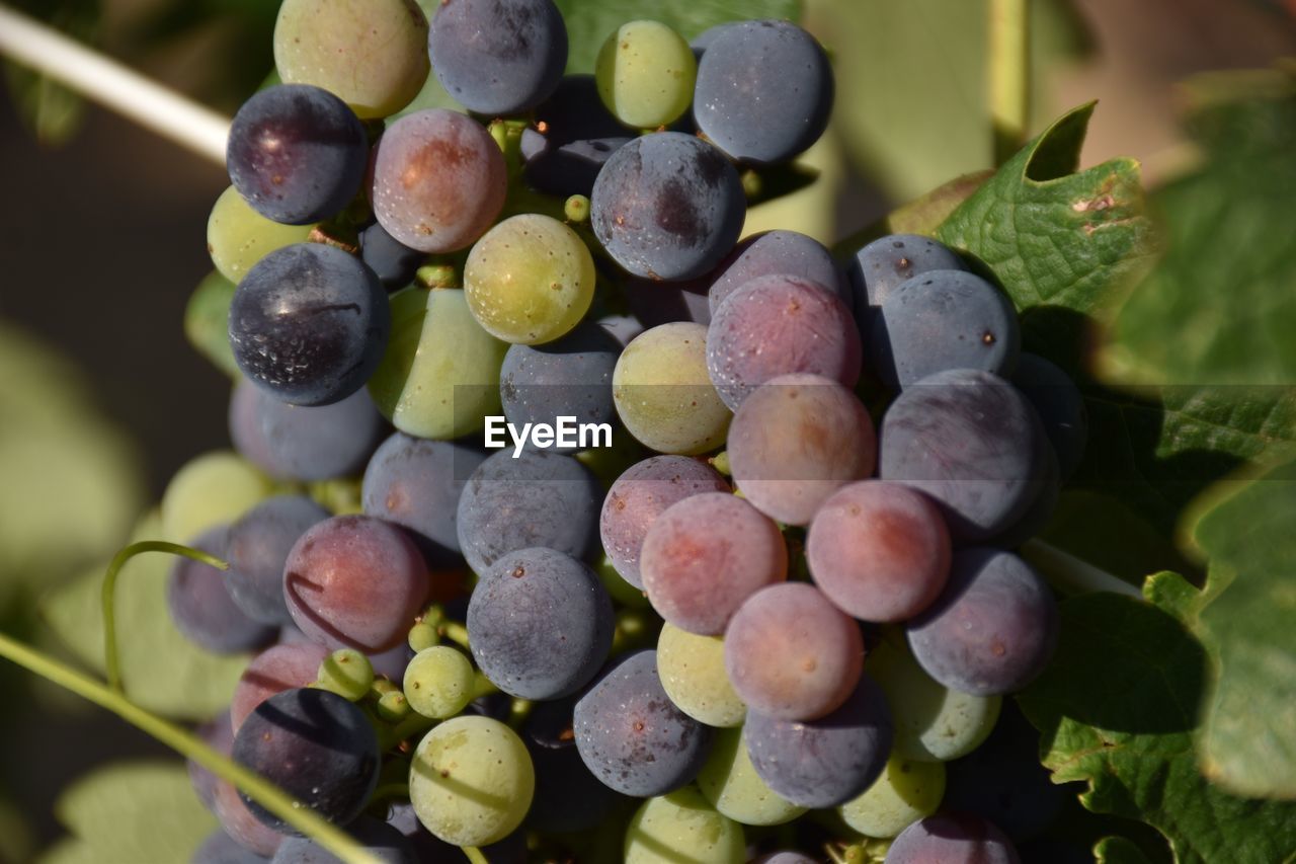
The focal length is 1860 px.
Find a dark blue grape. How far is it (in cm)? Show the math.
Location: (966, 449)
Edge pixels: (905, 389), (1027, 507)
Size in the image = √((1027 − 905)² + (507 − 389)²) = 170 px
Physical size ≈ 1.3 cm
Distance from the camera = focal length × physical size ÷ size in the image = 1860 × 1.3 ÷ 170 = 14.2 cm
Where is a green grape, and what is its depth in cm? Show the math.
Location: (437, 366)
Edge pixels: (431, 290), (443, 440)
Size in the image = √((443 − 431)² + (440 − 290)²) = 150 px
Physical size ≈ 1.4 cm
Distance from the camera = focal length × physical size ÷ size in the image = 1860 × 1.4 ÷ 150 = 17.4 cm
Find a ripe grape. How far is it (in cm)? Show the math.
Location: (799, 445)
Edge pixels: (744, 494), (855, 396)
Size in the image = √((855 − 744)² + (494 − 396)²) = 148 px
Physical size ≈ 1.2 cm
Distance from the camera = focal length × physical size ÷ size in the image = 1860 × 1.2 ÷ 148 = 15.1 cm
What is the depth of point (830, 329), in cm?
14.9
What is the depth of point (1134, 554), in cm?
18.8
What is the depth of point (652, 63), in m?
0.168
